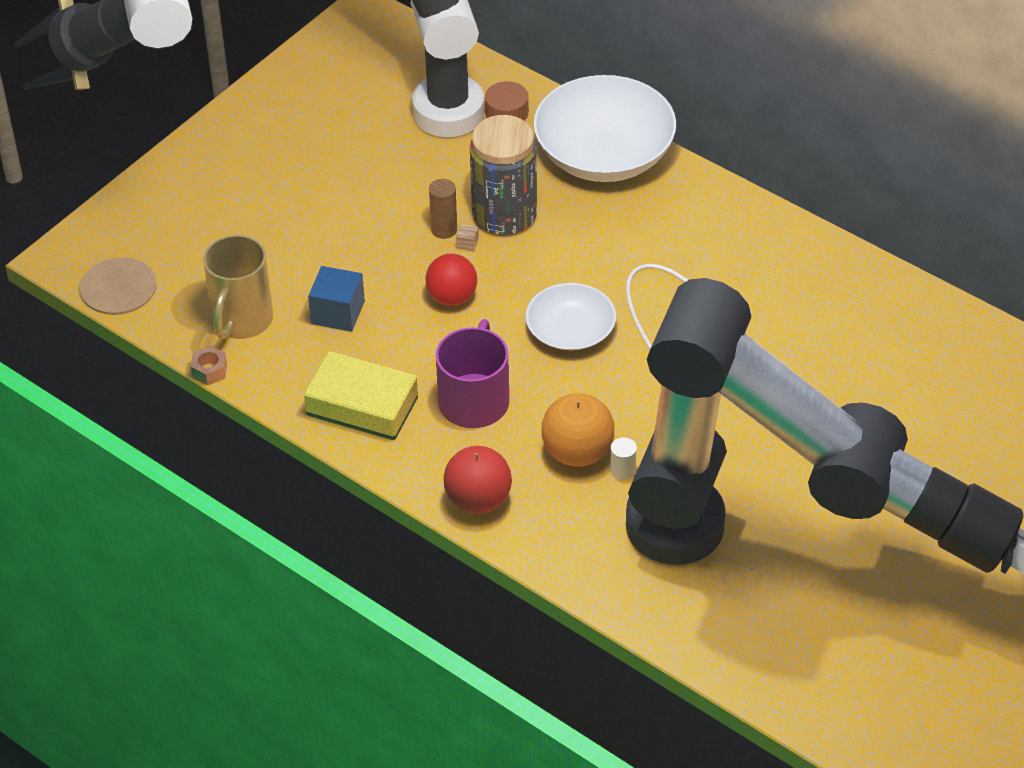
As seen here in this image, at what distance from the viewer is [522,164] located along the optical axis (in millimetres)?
3079

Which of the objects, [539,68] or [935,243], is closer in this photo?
[935,243]

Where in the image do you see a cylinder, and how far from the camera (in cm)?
(443, 208), 312.2 cm

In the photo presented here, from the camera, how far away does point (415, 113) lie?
328.0 centimetres

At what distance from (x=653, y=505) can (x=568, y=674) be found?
86.0cm

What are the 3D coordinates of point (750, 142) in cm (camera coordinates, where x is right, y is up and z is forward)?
(31.5, 31.9, 341.7)

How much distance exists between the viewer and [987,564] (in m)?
2.669

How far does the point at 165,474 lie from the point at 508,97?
815 mm

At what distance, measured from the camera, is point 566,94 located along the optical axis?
10.722ft

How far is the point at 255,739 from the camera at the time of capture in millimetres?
2971

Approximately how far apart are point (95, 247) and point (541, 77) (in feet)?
2.049

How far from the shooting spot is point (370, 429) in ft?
9.672

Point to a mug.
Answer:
[238,287]

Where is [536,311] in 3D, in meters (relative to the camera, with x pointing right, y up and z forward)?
(0.029, 0.086, 3.060)

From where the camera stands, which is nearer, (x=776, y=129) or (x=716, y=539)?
(x=716, y=539)

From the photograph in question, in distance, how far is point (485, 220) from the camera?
10.326ft

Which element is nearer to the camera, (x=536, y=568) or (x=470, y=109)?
(x=536, y=568)

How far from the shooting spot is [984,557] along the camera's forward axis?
2664 millimetres

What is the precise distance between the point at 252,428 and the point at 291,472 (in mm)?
841
